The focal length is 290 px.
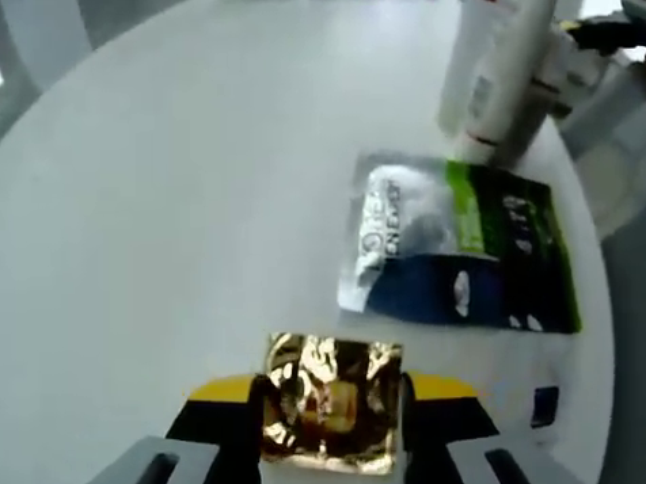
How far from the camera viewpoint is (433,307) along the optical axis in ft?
0.450

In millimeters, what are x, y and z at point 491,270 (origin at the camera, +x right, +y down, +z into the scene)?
(97, 16, 146)

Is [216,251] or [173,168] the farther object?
[173,168]

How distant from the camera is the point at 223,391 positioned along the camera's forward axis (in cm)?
8.7

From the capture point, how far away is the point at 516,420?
0.338 ft

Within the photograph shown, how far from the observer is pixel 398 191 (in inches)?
6.90

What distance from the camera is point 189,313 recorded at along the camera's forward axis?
0.139 m

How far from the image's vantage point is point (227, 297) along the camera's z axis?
0.144 m

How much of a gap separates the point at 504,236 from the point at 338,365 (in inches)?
5.02

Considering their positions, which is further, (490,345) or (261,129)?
(261,129)

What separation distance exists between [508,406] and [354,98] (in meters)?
0.258

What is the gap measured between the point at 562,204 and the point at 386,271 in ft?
0.569

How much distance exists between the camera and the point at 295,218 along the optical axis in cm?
16.8

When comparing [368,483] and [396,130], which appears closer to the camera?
[368,483]

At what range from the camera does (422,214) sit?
6.52 inches

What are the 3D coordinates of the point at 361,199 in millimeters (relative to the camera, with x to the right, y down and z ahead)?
(23, -26, 173)

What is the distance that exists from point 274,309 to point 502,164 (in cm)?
19.2
